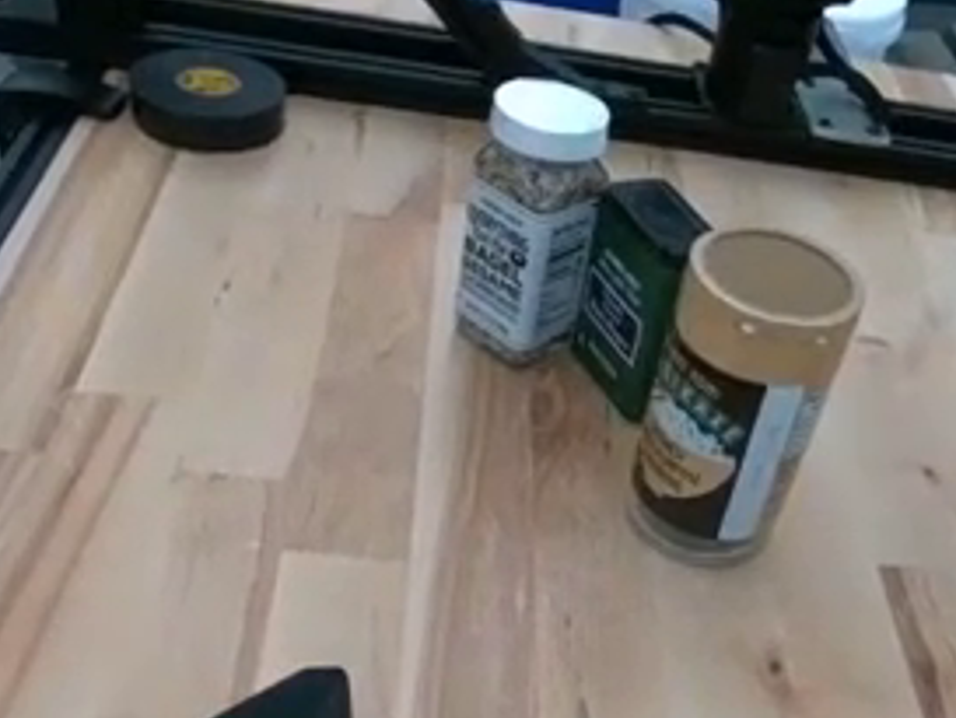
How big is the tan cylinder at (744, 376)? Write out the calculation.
Physical size ≈ 12.0 cm
Endpoints: (684, 558), (791, 236)
Size in pixels = sqrt((791 - 684)^2 + (558 - 236)^2) = 339 px
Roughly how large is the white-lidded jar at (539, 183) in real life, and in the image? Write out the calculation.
Physical size ≈ 11.2 cm
Endpoints: (499, 355), (562, 86)
Size in pixels = sqrt((562 - 499)^2 + (355 - 86)^2) = 276 px
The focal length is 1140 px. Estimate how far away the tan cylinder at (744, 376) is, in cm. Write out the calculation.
Distance from the camera = focal length * physical size / size in pixels = 1140 * 12.0 / 339 = 40.4 cm
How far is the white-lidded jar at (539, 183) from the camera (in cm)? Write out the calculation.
Distance from the camera = focal length * physical size / size in pixels = 1140 * 11.2 / 276 = 46.3 cm
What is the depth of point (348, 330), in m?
0.487
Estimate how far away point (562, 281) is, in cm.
46.6
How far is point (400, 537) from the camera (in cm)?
40.8
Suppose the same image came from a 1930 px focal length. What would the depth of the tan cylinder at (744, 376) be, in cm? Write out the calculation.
Distance from the camera = focal length * physical size / size in pixels = 1930 * 12.0 / 339 = 68.3 cm
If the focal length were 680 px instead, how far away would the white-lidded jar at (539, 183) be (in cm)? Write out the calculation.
Distance from the camera = focal length * physical size / size in pixels = 680 * 11.2 / 276 = 27.6 cm
